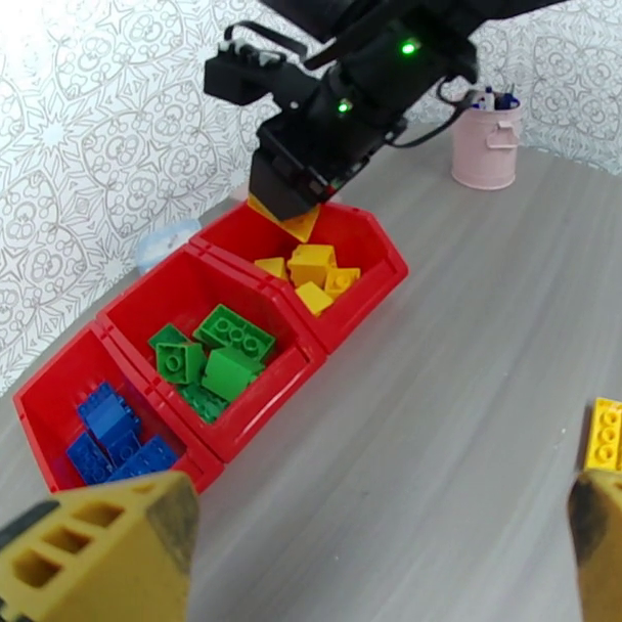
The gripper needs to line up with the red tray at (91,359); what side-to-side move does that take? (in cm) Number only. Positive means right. -26.3
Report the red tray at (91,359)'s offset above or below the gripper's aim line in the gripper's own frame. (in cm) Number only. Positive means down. 11.5
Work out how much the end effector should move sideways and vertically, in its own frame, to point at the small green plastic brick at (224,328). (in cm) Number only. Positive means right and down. -13.7, 11.1
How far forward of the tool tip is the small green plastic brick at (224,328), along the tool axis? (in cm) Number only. 26.0
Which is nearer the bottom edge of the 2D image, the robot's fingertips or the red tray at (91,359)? the robot's fingertips
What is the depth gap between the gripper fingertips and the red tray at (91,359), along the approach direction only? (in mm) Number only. 207
